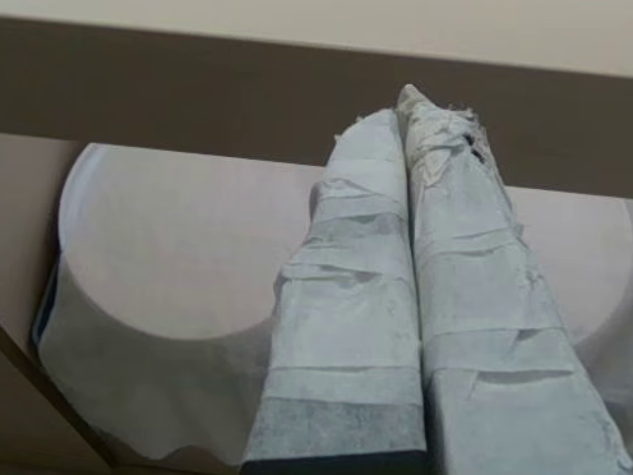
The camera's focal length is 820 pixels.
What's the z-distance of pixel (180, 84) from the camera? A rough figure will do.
32 centimetres from the camera.

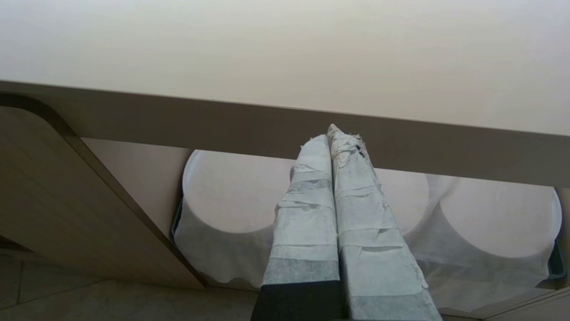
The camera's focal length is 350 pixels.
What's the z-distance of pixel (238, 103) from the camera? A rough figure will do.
29 centimetres from the camera.

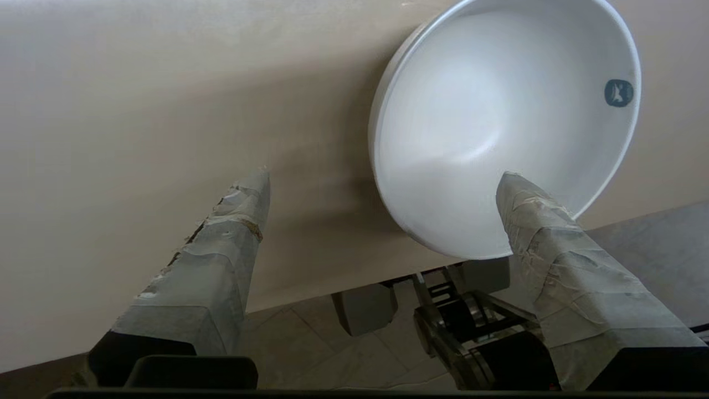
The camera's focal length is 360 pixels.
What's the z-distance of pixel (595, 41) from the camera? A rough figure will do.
15 centimetres from the camera.

